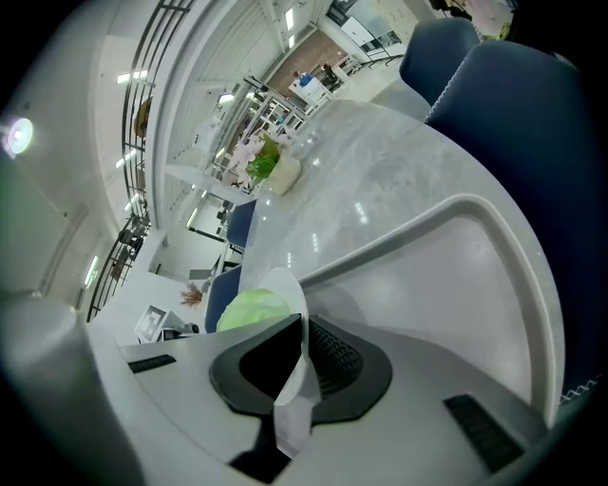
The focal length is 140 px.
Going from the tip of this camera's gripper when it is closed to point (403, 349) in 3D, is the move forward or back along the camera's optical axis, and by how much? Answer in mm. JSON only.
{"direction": "back", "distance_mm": 19}

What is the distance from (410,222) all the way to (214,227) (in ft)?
25.09

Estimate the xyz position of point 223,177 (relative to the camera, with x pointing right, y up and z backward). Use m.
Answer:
(-1.655, 1.428, -2.546)

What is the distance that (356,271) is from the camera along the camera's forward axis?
151 mm

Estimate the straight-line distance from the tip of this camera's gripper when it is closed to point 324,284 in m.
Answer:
0.08

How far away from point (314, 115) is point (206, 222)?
719.2 cm

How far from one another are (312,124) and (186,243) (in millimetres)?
6369

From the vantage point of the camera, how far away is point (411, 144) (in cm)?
15.0

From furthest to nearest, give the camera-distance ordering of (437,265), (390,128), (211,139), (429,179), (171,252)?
(171,252) > (211,139) > (390,128) > (429,179) > (437,265)

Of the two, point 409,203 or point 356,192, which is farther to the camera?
point 356,192

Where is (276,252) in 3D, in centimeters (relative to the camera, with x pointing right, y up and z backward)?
(-7.0, -1.3, -35.9)

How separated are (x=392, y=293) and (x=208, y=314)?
2.222 feet

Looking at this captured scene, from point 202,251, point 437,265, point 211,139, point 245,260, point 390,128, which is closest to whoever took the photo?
point 437,265

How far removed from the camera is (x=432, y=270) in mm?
91

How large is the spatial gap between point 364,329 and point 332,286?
0.207 feet

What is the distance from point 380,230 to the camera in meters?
0.16

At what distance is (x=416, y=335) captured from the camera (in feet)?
0.28

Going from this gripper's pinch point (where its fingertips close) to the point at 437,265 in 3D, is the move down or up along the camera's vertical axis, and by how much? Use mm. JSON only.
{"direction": "up", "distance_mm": 39}

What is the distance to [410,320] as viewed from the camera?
0.09 m

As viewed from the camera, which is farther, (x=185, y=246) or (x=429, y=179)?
(x=185, y=246)

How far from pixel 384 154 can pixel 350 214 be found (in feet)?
0.38

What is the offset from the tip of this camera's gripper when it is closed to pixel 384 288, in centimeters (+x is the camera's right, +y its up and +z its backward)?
(8.0, 1.6, -1.3)

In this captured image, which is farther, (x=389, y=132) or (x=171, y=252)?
(x=171, y=252)

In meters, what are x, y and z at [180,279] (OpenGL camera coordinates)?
(-4.283, -1.102, -4.019)

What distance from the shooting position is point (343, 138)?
29.8 centimetres

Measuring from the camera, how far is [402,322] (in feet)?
0.32

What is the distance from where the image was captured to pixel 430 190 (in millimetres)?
122
